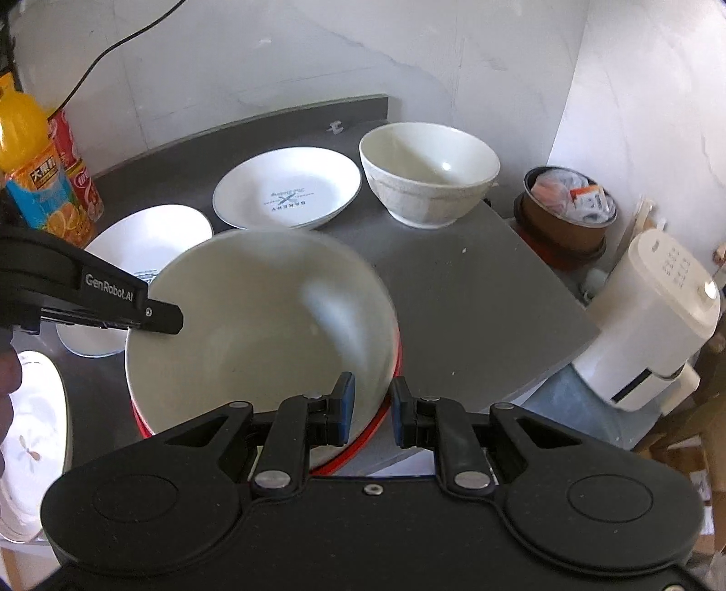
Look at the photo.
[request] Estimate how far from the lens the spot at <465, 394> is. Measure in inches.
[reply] 9.8 inches.
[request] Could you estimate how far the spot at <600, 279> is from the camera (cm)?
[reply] 58.0 centimeters.
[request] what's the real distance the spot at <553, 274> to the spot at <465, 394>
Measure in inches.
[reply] 7.0 inches.
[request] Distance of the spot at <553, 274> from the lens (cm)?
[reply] 32.6 centimeters.
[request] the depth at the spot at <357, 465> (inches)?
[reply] 8.5 inches.
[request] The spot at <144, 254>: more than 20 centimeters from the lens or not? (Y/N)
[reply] Y.
